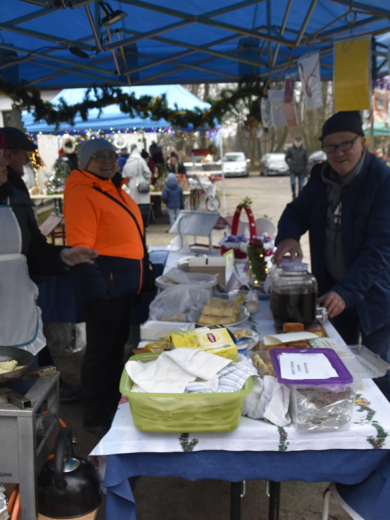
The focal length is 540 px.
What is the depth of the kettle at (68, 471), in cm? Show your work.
Edge pixels: (66, 427), (66, 519)
True size ≈ 27.3 cm
Size in pixels = 519 - 427 = 92 px
Distance = focal length · true size / size in pixels = 540 · 27.3 / 92 = 160.2 cm
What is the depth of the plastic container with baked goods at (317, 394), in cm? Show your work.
Edge pixels: (276, 378), (353, 378)
True size ≈ 23.0 cm
Size in pixels = 353 - 276 = 77 px
Distance = focal length · true size / size in pixels = 540 · 23.0 / 77 = 161.3 cm
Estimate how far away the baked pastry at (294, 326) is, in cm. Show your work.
Edge pixels: (282, 328), (304, 326)
True size ≈ 9.9 cm
Size in pixels = √((304 - 282)² + (328 - 326)²) = 22 px
Distance = focal length · true size / size in pixels = 540 · 9.9 / 22 = 243.0 cm
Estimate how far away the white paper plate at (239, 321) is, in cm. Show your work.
Edge pixels: (194, 324), (250, 314)
True size ≈ 28.8 cm
Size in pixels = √((250 - 194)² + (324 - 314)²) = 57 px
Distance = focal length · true size / size in pixels = 540 · 28.8 / 57 = 272.8 cm
